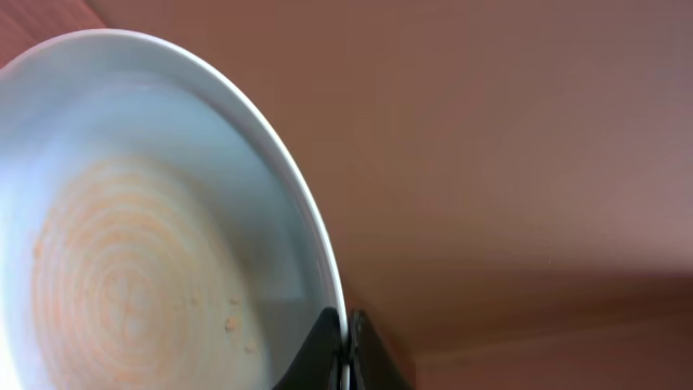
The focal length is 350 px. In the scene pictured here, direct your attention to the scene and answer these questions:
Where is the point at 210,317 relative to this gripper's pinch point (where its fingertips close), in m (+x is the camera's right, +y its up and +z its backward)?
(-0.048, -0.011, -0.034)

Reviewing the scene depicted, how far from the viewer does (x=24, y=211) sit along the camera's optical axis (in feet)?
0.467

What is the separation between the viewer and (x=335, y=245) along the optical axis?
65.4cm

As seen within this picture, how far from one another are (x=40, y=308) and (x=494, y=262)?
0.648 m

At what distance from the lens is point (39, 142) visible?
0.451ft

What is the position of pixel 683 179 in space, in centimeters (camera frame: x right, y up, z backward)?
(48.1, 2.0, -49.2)

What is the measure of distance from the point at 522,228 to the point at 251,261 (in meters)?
0.567

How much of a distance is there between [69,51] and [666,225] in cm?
74.9

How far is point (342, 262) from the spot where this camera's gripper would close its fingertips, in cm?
59.7

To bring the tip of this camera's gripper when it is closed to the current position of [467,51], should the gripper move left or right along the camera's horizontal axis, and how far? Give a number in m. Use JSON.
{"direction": "right", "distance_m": 0.144}

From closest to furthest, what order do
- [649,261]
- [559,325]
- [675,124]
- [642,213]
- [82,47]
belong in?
[82,47] < [675,124] < [642,213] < [649,261] < [559,325]

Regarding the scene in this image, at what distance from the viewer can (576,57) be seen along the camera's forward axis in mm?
400

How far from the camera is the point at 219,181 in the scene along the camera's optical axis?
120 mm

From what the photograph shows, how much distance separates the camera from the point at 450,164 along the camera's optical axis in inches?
20.14

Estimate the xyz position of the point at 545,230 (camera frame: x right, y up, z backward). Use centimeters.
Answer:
(33.6, -6.1, -58.1)

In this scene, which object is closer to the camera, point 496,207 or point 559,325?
point 496,207

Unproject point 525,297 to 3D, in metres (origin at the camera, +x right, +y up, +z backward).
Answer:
(0.369, -0.210, -0.706)

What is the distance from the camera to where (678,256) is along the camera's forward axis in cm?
59.3

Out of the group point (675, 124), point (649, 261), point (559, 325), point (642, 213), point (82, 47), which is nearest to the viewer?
point (82, 47)

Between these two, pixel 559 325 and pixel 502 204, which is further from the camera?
pixel 559 325

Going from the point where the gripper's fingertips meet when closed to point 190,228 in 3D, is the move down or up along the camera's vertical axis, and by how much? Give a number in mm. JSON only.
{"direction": "up", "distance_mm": 22}

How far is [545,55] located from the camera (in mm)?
401

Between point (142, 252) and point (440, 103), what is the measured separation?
0.401 m

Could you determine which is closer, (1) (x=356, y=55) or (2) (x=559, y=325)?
(1) (x=356, y=55)

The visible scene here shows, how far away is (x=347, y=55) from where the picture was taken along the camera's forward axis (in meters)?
0.424

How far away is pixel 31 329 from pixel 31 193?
0.194 feet

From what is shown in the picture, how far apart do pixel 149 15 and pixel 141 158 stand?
1.247 feet
